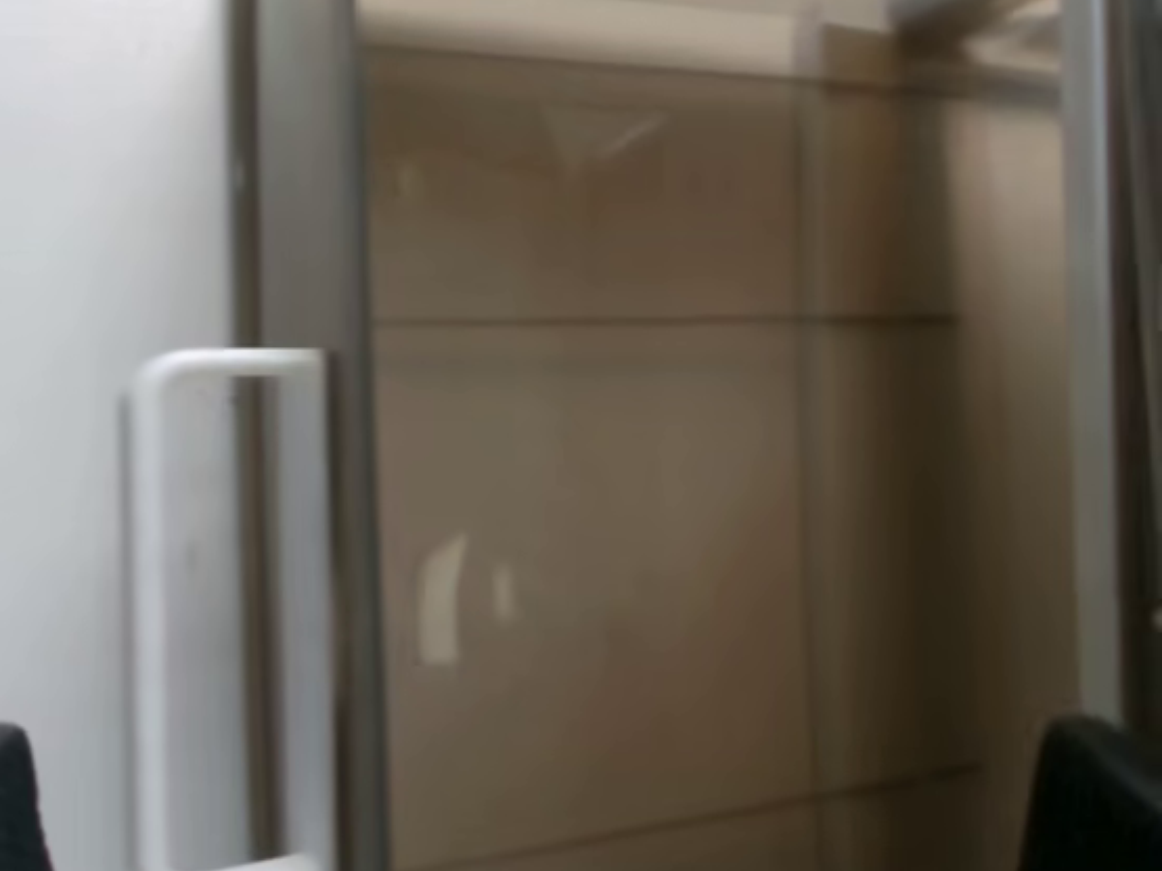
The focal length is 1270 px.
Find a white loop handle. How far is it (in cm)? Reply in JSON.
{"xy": [308, 865], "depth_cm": 23.9}
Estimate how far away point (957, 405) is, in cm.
38.5
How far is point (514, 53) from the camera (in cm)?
32.9
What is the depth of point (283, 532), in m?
0.25
